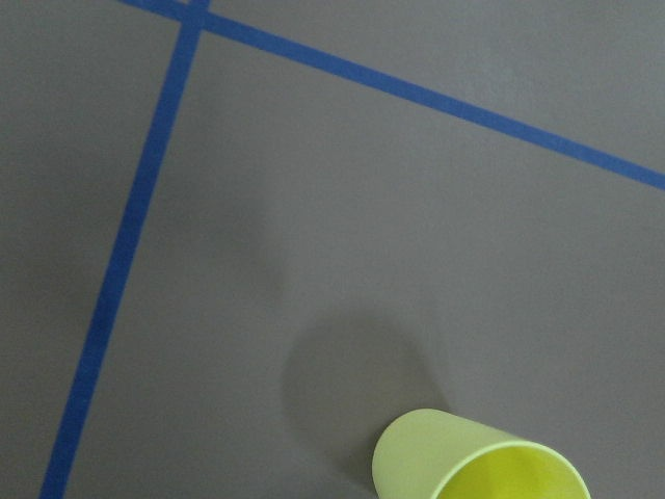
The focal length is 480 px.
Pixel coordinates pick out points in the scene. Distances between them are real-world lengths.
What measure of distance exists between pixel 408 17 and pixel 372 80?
43mm

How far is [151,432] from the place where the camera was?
22.4 centimetres

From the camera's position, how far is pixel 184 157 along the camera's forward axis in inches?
9.17

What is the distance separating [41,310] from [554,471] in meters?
0.236

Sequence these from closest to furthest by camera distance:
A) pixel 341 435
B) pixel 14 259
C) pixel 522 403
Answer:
pixel 14 259 → pixel 341 435 → pixel 522 403

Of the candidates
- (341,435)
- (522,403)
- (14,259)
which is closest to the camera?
(14,259)

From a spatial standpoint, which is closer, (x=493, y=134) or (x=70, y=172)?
(x=70, y=172)

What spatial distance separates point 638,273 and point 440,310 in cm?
13.3

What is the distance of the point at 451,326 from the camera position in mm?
262

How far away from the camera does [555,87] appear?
0.284 m

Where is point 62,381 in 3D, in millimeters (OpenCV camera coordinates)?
(-121, 58, 217)

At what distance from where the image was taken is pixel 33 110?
218mm

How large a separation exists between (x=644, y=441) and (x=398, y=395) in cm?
16.2

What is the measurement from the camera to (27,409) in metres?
0.213

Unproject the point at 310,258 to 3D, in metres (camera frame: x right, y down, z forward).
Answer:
(-0.012, 0.003, 0.245)

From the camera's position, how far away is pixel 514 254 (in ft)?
0.897

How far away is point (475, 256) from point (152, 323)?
0.171 meters

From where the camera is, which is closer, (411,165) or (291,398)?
(291,398)

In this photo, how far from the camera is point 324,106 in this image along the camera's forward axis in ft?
0.822

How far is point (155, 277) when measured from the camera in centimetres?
22.8

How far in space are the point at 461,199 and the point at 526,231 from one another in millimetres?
44

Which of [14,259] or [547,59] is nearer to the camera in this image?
[14,259]

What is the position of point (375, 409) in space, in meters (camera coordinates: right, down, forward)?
(0.022, 0.081, 0.250)
